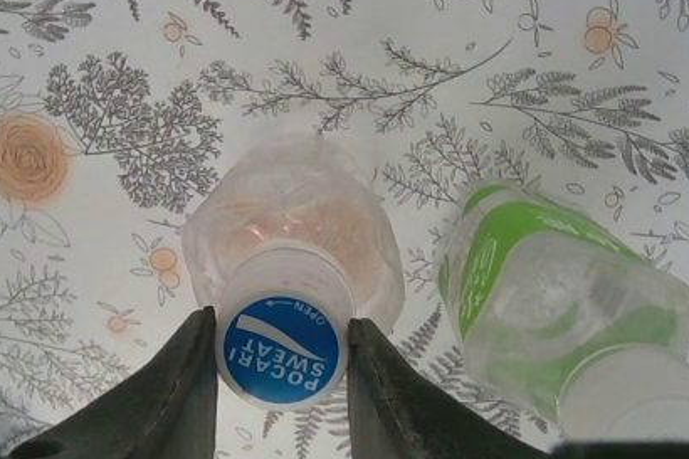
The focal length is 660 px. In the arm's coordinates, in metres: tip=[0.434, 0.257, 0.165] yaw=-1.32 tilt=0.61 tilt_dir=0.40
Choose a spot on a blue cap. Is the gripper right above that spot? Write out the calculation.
Blue cap: at (283, 353)
Where the gripper would land: (286, 329)
Gap right in the image: about 0.001 m
Gap up in the image: about 0.002 m
Image right, in the arm's axes = (cos(yaw), sin(yaw)) = (cos(-1.32), sin(-1.32)) = (0.248, -0.969)
Image up, in the arm's axes = (-sin(yaw), cos(yaw)) = (0.969, 0.248)
Move = gap right * image right + gap up * image up = 0.001 * (0.248, -0.969) + 0.002 * (0.969, 0.248) = (0.002, 0.000) m
New position = tip + move = (0.434, 0.257) + (0.002, 0.000) = (0.436, 0.257) m
Length of the move = sqrt(0.002^2 + 0.000^2) = 0.002 m
Lined up (within 0.02 m)? 0.002 < 0.02, so yes
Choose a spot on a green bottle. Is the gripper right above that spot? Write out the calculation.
Green bottle: at (543, 288)
Where the gripper would land: (286, 329)
Gap right in the image: about 0.066 m
Gap up in the image: about -0.001 m
Image right, in the arm's axes = (cos(yaw), sin(yaw)) = (cos(-1.32), sin(-1.32)) = (0.248, -0.969)
Image up, in the arm's axes = (-sin(yaw), cos(yaw)) = (0.969, 0.248)
Move = gap right * image right + gap up * image up = 0.066 * (0.248, -0.969) + (-0.001) * (0.969, 0.248) = (0.015, -0.064) m
New position = tip + move = (0.434, 0.257) + (0.015, -0.064) = (0.449, 0.193) m
Length of the move = sqrt(0.015^2 + (-0.064)^2) = 0.066 m
Lined up (within 0.02 m)? 0.066 >= 0.02, so no
